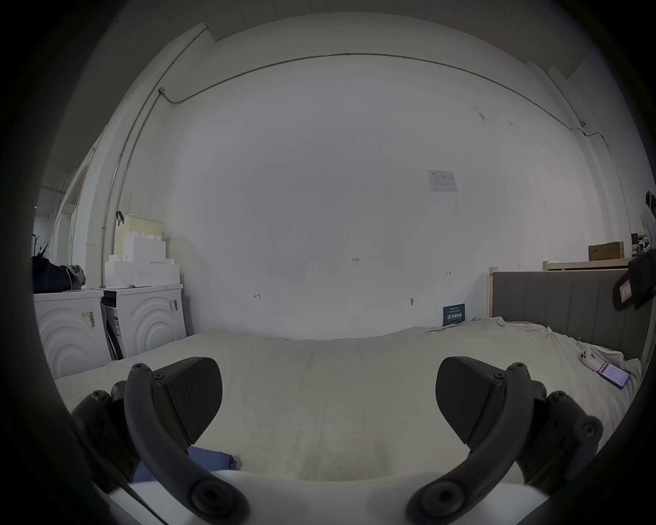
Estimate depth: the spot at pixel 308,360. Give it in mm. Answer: Roughly 780 mm
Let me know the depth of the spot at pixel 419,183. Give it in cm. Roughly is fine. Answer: Roughly 115 cm
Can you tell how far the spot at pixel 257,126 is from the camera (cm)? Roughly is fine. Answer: Roughly 127 cm
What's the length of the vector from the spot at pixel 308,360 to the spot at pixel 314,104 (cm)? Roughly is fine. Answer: Roughly 178 cm
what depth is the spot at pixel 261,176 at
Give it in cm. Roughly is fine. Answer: Roughly 124 cm
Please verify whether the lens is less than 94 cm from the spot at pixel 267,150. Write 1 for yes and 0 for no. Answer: 0
